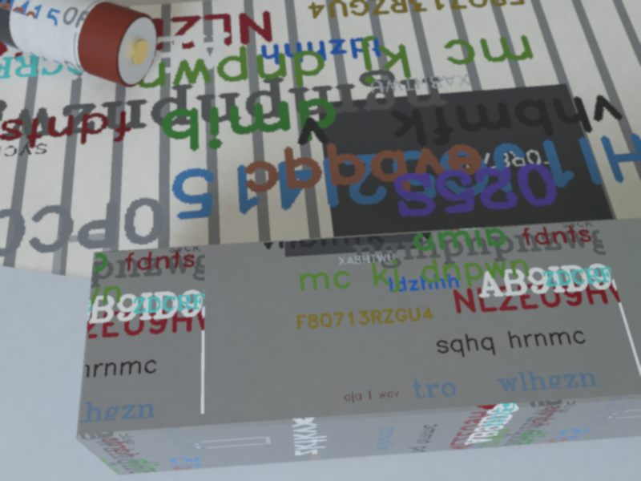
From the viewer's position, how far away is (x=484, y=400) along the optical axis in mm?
162

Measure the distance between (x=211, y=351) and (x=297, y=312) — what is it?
2.2 cm

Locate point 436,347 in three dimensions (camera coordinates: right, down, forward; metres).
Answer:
(0.027, 0.025, 0.168)

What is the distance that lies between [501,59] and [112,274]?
0.544 feet

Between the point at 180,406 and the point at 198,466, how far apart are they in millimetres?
37

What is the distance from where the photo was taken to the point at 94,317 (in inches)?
6.76

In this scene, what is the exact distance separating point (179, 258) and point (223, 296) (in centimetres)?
1.6

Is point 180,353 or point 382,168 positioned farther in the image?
point 382,168

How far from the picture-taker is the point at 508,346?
0.168 meters

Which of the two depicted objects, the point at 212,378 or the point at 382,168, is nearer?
the point at 212,378

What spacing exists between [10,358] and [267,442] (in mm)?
86

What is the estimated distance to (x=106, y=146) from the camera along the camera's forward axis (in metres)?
0.246

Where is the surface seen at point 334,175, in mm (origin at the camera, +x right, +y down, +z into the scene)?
(5, -22, 240)

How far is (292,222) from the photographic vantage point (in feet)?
0.758

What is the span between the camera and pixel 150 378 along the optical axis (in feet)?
0.539

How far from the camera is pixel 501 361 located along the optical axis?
16.6cm

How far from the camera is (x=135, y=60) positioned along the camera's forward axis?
0.248 metres

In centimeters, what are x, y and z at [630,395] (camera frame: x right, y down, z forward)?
(7.0, 3.5, 16.2)

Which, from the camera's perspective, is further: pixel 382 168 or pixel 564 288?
pixel 382 168

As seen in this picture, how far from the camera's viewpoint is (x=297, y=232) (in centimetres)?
22.9
